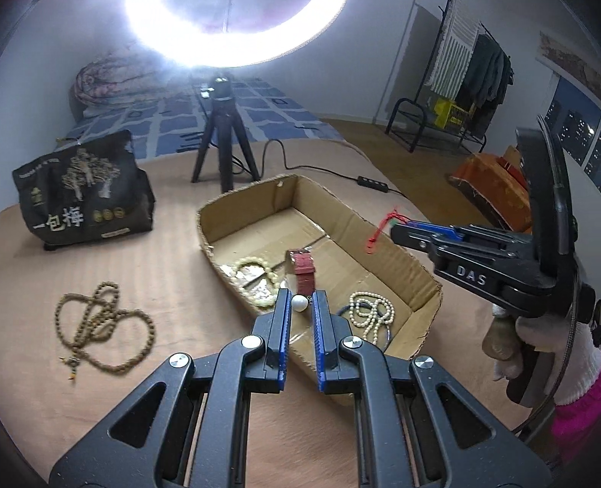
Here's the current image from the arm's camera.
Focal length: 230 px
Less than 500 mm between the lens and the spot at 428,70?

Nope

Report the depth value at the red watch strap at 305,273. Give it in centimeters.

22.4 cm

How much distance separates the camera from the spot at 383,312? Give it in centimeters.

26.5 cm

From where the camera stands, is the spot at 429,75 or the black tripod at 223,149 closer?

The black tripod at 223,149

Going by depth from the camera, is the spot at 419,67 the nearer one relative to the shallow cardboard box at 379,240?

Nope

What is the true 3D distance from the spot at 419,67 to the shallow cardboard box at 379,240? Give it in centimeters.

235.1 cm

